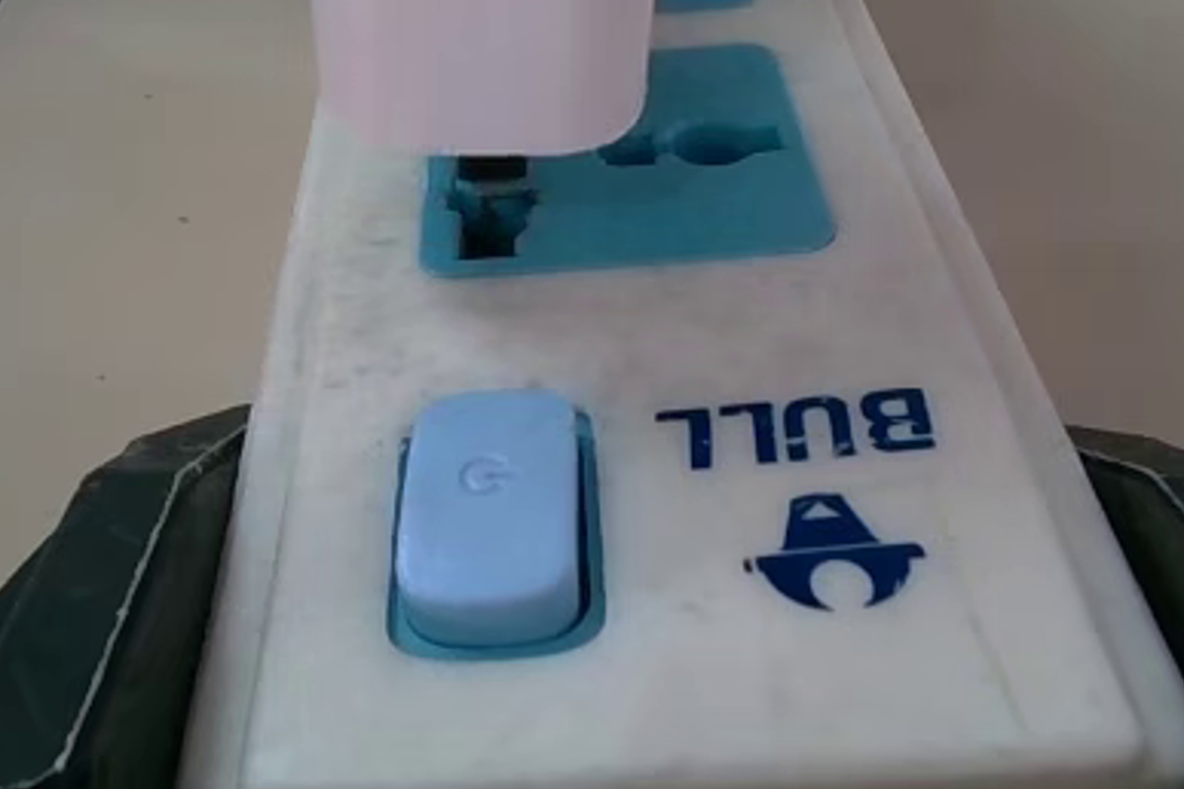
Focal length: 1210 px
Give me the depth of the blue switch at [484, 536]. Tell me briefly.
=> Its depth is about 2.7 inches.
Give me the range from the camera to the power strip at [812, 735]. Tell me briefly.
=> 2.5 inches.
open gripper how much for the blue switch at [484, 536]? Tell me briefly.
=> Around 0.4 inches across.
